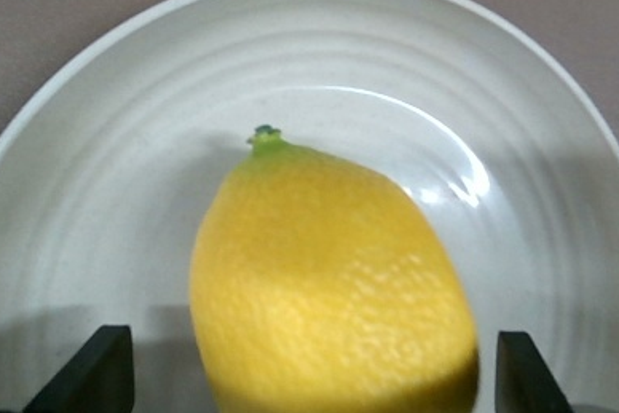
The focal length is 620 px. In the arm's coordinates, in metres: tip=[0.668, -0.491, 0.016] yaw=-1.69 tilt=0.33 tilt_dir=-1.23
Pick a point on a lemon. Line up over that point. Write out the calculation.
Lemon: pixel (334, 303)
Going straight down, the gripper lands at: (315, 360)
Gap right in the image ≈ -0.006 m, after correcting for the viewing angle (in raw pixels, the point is right of the landing spot)
Gap up in the image ≈ 0.025 m
Image right, in the arm's axes = (cos(yaw), sin(yaw)) = (cos(-1.69), sin(-1.69)) = (-0.119, -0.993)
Image up, in the arm's axes = (-sin(yaw), cos(yaw)) = (0.993, -0.119)
Move = gap right · image right + gap up · image up = -0.006 · (-0.119, -0.993) + 0.025 · (0.993, -0.119) = (0.026, 0.003) m
Goal = tip + move = (0.668, -0.491) + (0.026, 0.003) = (0.694, -0.488) m
Length of the move = √(0.026² + 0.003²) = 0.026 m
Lined up before the move (within 0.02 m)? 0.026 ≥ 0.02, so no
